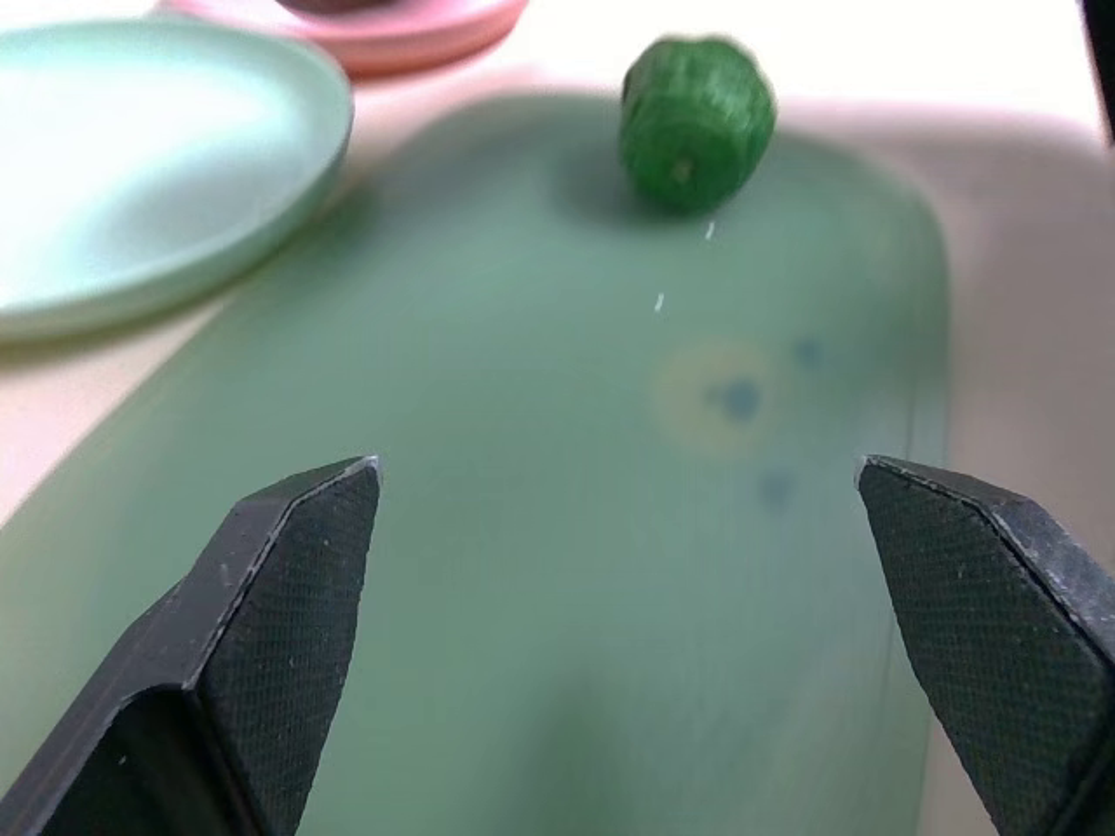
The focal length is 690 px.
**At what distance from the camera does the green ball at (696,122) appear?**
21.8 cm

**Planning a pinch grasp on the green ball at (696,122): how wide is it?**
5.1 cm

